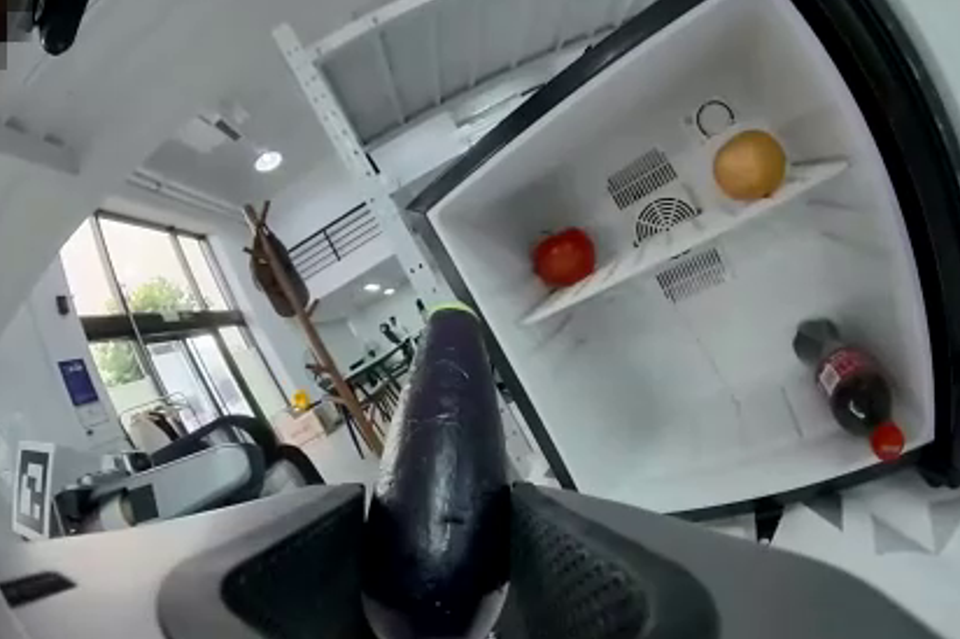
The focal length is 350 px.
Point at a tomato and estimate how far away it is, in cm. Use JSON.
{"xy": [565, 260], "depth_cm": 43.5}
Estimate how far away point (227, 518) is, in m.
0.072
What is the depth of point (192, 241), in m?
5.270
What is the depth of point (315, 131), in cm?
535.5
